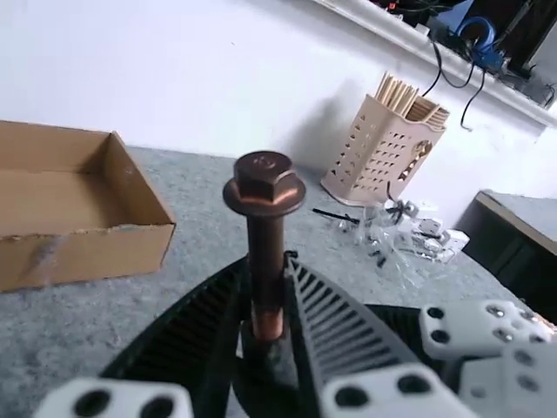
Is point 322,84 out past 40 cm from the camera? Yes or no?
yes
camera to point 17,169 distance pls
34.5 cm
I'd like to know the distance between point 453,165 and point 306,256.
66.0 cm
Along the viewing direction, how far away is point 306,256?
43.9 cm
